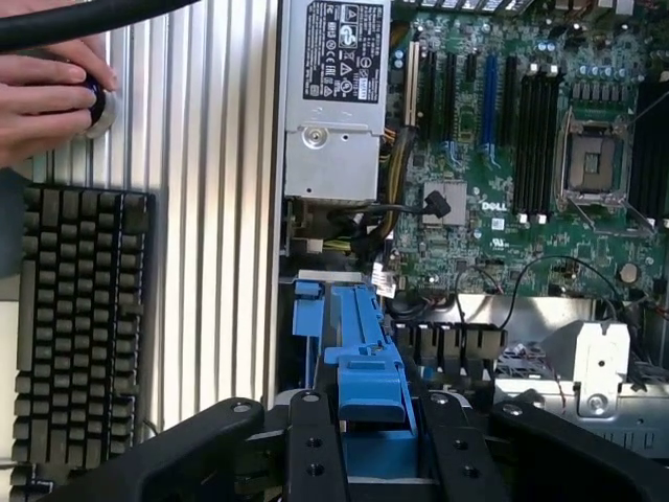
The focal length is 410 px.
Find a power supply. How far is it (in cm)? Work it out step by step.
Position in the image: (335, 94)
Opposite edges: (286, 97), (385, 101)
Apparent size = sqrt((385 - 286)^2 + (101 - 97)^2) = 99 px
Real size: about 6.6 cm
Distance from the camera = focal length * real size / apparent size = 410 * 6.6 / 99 = 27.3 cm
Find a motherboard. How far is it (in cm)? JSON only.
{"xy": [523, 156], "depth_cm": 42.5}
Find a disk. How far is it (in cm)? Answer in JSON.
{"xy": [367, 389], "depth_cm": 11.2}
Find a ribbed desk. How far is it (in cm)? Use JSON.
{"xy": [209, 209], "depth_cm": 44.4}
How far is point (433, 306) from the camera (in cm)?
44.2
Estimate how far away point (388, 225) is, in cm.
35.3
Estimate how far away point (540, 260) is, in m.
0.437
